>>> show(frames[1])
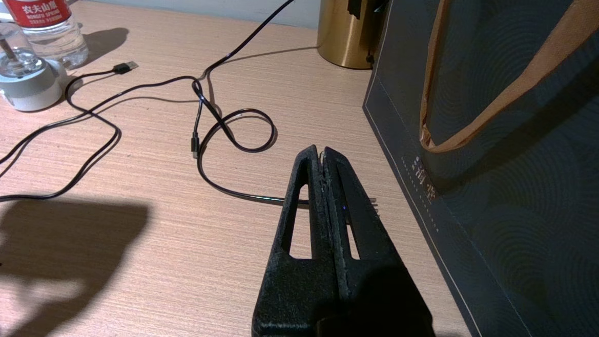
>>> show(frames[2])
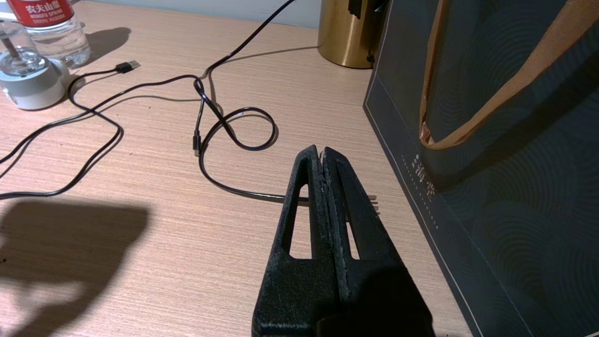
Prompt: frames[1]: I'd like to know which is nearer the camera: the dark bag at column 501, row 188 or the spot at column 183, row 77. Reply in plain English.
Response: It looks like the dark bag at column 501, row 188 is nearer.

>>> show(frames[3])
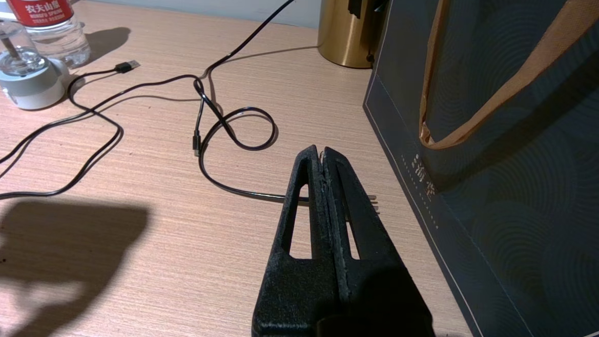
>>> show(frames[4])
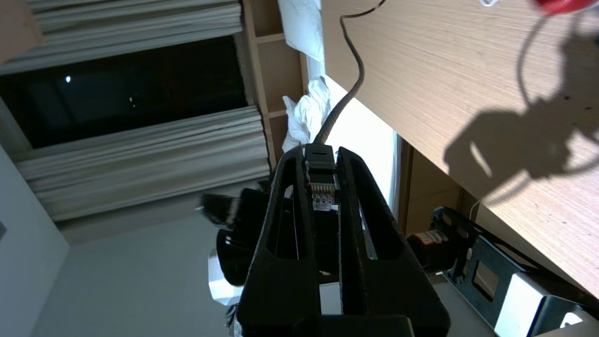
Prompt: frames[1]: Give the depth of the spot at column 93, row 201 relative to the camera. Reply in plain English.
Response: It's 32.9 cm away.

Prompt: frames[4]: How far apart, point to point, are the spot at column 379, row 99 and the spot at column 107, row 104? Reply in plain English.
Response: They're about 232.9 cm apart.

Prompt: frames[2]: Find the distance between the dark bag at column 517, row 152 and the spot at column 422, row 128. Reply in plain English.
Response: Straight line: 7.9 cm.

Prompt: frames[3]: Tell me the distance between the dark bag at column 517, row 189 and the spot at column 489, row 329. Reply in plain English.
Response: Around 12.0 cm.

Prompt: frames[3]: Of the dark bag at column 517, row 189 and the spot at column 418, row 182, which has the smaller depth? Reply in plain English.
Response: The dark bag at column 517, row 189, I think.

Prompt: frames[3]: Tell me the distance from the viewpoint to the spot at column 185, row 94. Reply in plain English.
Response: I'd say 45.6 cm.

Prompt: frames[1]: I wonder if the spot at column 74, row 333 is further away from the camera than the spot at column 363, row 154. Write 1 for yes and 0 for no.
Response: 0

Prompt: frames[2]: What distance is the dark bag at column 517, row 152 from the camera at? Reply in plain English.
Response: Maybe 21.6 cm.

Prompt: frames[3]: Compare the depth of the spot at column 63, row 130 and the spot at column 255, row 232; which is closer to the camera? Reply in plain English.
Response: The spot at column 255, row 232 is in front.

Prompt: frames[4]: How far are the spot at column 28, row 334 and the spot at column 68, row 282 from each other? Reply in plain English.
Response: ~37.9 cm

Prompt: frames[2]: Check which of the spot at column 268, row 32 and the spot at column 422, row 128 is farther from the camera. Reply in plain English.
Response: It's the spot at column 268, row 32.

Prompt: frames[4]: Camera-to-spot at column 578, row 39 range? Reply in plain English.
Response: It's about 35.3 cm away.

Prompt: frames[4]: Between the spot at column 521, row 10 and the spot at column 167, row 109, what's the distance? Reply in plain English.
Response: 253.6 cm or so.

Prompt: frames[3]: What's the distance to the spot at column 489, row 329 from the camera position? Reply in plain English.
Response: That's 26.0 cm.

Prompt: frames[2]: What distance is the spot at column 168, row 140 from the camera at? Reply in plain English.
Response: Looks like 39.5 cm.

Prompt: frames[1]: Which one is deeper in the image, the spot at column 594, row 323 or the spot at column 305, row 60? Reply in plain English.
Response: The farther one is the spot at column 305, row 60.

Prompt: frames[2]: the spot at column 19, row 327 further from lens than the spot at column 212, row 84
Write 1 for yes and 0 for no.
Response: 0

